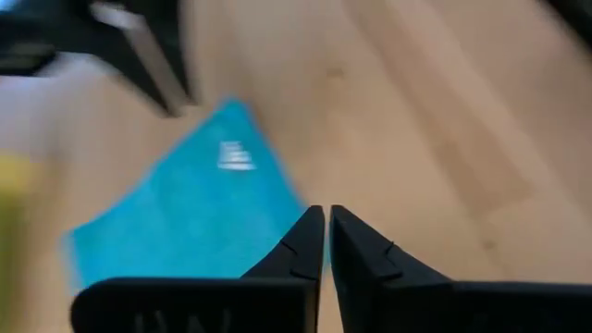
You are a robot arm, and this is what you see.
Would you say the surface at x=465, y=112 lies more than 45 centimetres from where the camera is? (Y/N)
N.
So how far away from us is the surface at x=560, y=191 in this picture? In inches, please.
Around 6.0 inches.
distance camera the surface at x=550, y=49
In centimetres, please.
Around 17.1 centimetres.
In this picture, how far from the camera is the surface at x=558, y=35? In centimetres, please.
Around 17.1 centimetres.
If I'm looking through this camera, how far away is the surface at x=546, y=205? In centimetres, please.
Around 15.2 centimetres.
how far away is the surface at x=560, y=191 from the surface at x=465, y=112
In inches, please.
Around 2.5 inches.
